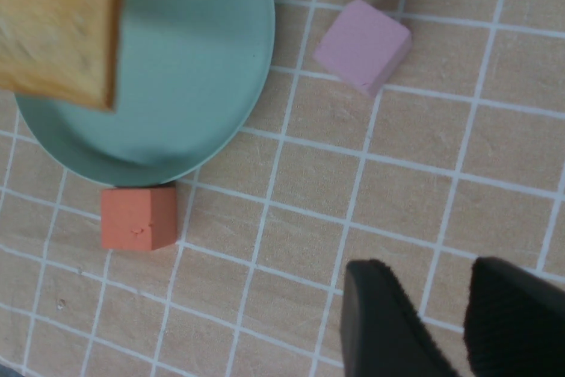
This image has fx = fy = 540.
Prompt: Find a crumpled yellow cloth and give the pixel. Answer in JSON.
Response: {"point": null}

Prompt: Give the pixel coordinates of a mint plate. Answer in JSON.
Response: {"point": [196, 63]}

Prompt: What gripper opening do I need for the orange-red cube in millimetres? Answer in JSON.
Response: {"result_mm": 48}

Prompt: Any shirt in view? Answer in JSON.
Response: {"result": false}

